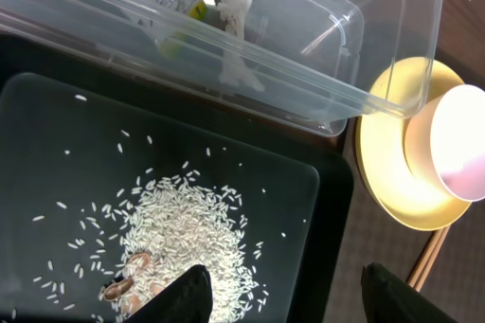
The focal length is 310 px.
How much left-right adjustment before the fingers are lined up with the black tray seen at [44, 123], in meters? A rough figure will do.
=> 0.16 to the left
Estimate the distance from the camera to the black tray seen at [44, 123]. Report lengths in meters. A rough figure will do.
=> 0.21
